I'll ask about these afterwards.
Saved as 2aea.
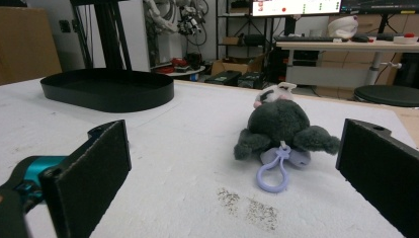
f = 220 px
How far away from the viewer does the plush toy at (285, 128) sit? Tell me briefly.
Maybe 21.2 cm.
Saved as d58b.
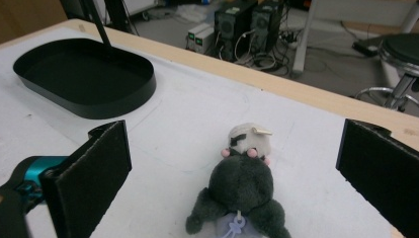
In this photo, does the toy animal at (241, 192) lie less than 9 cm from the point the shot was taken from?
No.
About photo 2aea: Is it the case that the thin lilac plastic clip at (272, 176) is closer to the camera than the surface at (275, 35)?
Yes.
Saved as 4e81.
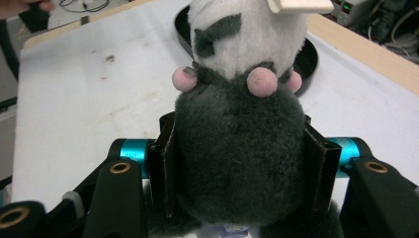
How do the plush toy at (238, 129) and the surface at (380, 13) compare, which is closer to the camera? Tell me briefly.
The plush toy at (238, 129), I think.
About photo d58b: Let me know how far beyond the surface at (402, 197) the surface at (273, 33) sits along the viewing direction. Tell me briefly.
The surface at (273, 33) sits 163.7 cm further back.
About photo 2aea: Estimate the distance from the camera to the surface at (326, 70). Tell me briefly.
It's 167.9 cm away.
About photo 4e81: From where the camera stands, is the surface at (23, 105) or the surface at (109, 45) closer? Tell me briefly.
It looks like the surface at (23, 105) is nearer.
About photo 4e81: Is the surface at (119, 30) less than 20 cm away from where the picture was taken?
No.
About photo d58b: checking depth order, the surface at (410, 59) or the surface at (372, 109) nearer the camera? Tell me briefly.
That would be the surface at (372, 109).
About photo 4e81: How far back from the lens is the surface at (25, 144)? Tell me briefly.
Its depth is about 31.4 cm.
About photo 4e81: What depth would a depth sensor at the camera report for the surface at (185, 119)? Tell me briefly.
Approximately 6.8 cm.
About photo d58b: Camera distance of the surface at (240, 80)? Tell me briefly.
Approximately 43.0 cm.
